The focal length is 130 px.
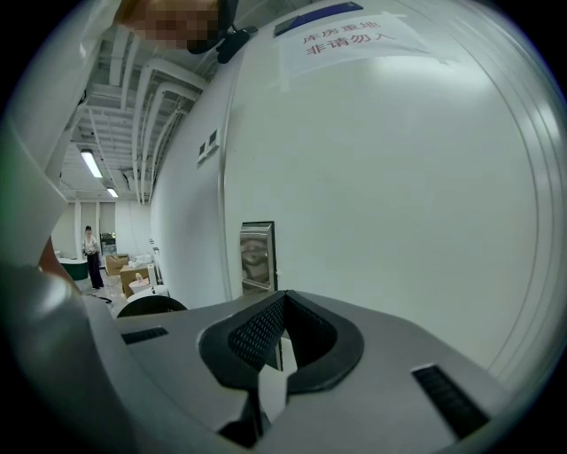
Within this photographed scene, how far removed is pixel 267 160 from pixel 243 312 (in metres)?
0.21

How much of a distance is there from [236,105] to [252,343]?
0.44 meters

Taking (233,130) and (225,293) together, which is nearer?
(233,130)

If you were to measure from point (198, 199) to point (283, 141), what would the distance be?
514 mm

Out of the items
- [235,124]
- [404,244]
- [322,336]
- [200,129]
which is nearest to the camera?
[322,336]

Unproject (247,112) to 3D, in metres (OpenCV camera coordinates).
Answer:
(-0.083, -0.249, 0.234)

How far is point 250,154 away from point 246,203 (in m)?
0.09

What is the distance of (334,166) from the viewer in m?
0.15

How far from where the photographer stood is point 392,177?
0.12 m

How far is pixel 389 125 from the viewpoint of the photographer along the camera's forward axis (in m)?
0.12

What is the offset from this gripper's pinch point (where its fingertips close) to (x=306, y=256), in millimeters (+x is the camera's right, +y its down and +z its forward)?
(36, -11, 73)

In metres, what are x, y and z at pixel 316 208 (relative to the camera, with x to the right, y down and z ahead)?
(0.040, -0.022, 0.170)

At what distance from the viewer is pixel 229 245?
0.871 feet

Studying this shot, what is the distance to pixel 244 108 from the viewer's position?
0.784 ft

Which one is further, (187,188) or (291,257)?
(187,188)

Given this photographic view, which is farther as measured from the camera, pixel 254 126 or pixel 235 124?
pixel 235 124

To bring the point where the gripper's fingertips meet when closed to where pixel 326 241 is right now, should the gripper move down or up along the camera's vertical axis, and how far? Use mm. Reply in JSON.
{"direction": "up", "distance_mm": 33}

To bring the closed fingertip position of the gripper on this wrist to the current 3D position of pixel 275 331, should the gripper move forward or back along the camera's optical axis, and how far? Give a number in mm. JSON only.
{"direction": "back", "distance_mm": 22}

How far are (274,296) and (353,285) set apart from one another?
108 mm

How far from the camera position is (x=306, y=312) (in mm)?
78

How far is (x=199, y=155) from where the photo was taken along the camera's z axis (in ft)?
1.75

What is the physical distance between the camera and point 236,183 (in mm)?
249

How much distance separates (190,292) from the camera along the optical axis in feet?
2.28

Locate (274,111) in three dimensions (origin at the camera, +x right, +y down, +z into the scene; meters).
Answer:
(-0.021, -0.209, 0.198)

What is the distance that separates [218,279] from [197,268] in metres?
0.24

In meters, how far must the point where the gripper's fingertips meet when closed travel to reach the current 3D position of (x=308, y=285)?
0.09

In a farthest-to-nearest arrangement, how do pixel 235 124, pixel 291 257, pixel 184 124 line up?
1. pixel 184 124
2. pixel 235 124
3. pixel 291 257
